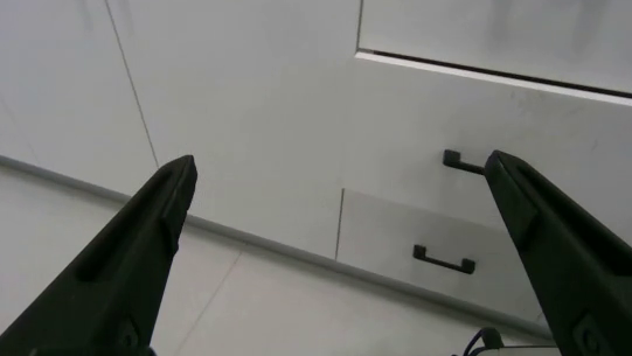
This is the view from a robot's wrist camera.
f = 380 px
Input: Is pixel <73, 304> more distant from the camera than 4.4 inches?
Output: No.
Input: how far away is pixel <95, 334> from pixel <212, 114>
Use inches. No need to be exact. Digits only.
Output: 24
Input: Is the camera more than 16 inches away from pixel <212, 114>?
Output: Yes.
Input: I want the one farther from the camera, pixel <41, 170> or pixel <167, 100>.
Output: pixel <41, 170>
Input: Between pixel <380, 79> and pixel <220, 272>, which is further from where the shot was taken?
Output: pixel <220, 272>
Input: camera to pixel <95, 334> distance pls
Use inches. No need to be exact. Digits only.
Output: 3
